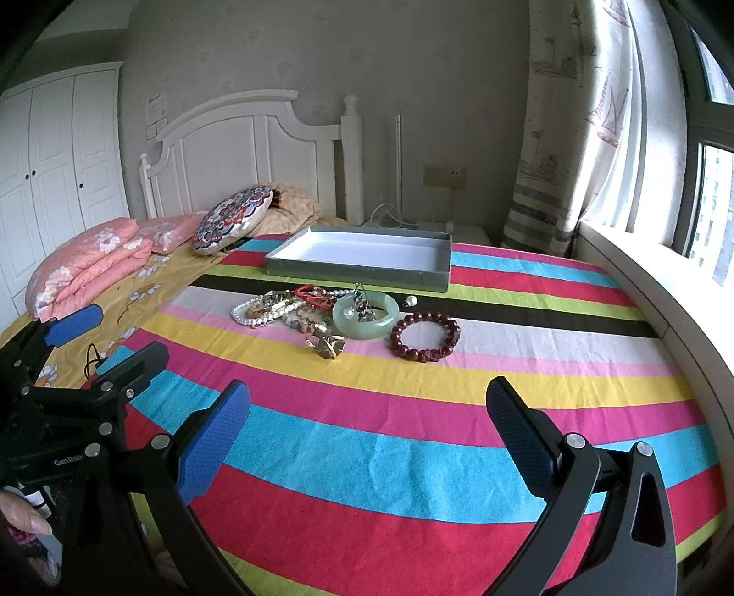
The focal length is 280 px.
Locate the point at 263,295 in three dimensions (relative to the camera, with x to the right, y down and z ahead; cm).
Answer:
(-15.1, -1.0, 38.3)

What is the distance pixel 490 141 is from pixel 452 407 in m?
1.102

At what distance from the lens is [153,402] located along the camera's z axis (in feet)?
0.729

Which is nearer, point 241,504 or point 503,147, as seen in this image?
point 241,504

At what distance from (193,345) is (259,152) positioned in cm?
118.1

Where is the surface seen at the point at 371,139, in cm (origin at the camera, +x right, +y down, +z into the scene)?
(0.7, -68.5, 104.1)

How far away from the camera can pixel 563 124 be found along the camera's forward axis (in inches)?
22.28

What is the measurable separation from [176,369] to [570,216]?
2.716 feet

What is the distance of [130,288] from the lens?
800 mm

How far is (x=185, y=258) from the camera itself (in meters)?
0.990

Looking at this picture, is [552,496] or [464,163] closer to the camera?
[552,496]

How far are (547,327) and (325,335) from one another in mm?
276

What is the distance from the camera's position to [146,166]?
1.298m

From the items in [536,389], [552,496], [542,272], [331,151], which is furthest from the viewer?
[331,151]

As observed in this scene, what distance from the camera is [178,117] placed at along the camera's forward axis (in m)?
1.071

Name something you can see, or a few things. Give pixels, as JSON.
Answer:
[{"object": "pale green bangle", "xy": [364, 313]}, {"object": "dark red bead bracelet", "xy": [424, 337]}]

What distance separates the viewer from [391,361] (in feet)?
0.923

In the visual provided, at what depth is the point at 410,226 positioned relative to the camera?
1.104 metres
